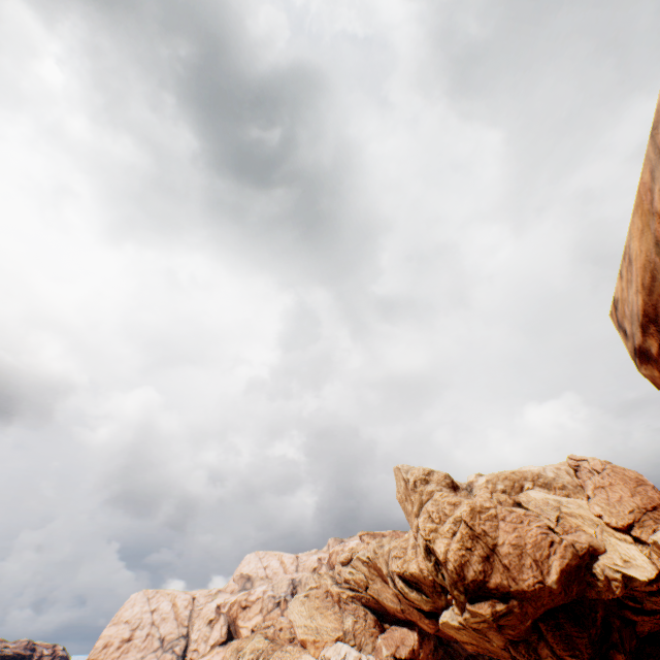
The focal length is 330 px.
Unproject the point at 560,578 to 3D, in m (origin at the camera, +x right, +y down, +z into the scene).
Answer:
(32.52, 34.99, 46.56)

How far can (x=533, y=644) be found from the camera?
167 ft

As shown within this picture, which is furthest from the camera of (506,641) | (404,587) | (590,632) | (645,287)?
(404,587)

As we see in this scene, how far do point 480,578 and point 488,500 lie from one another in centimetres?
1363

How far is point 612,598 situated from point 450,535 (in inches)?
963

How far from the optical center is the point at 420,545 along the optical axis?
5822cm

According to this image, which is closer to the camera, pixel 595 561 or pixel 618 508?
pixel 595 561

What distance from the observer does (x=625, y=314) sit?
4.27 m

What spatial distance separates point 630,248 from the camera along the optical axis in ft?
12.5

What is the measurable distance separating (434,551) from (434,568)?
407 centimetres

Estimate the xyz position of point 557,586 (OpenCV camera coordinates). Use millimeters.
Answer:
(31955, 36013, 46375)

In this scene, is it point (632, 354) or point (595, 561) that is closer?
point (632, 354)

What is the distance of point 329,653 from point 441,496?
51.9m

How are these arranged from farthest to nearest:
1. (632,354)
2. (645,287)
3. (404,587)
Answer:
1. (404,587)
2. (632,354)
3. (645,287)

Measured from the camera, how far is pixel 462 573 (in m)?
50.2

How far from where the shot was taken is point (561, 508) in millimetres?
56844

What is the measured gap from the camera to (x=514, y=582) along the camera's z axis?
4781cm

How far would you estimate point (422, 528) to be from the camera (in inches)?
2247

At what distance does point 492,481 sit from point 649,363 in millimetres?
74846

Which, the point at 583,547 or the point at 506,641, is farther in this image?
the point at 506,641

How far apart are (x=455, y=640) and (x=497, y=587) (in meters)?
41.8

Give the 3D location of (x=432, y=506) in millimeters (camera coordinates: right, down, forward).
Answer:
(18530, 31939, 59594)

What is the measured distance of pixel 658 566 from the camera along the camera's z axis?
158 feet
